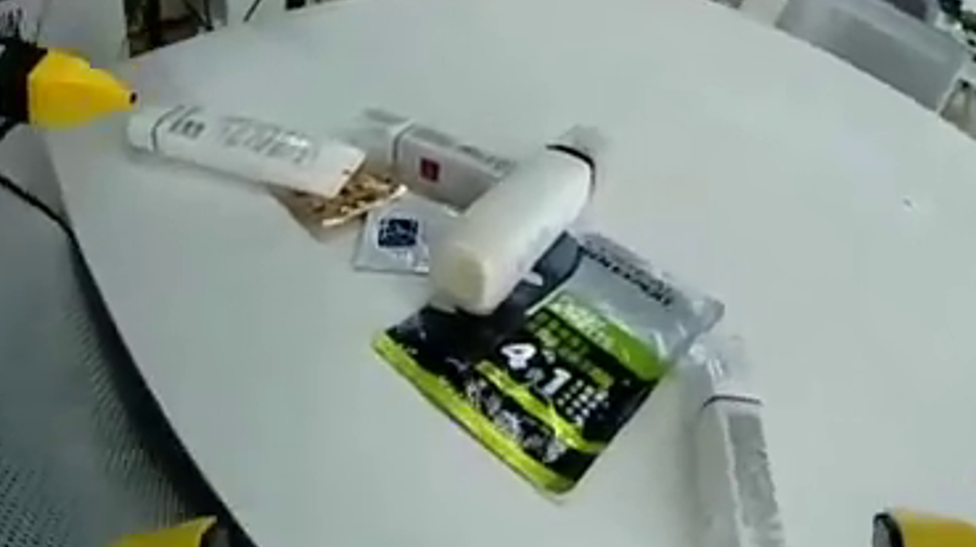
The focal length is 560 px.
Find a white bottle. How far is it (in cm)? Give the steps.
Position in the image: (517, 220)
Endpoints: (489, 188), (550, 243)
Size in the image = √((550 − 489)² + (243 − 188)²) = 82 px
True size ≈ 4.4 cm
Depth = focal length × true size / size in the image = 560 × 4.4 / 82 = 30.0 cm
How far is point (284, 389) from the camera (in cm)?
22.4
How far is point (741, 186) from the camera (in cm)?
43.5
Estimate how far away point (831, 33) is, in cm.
104.8
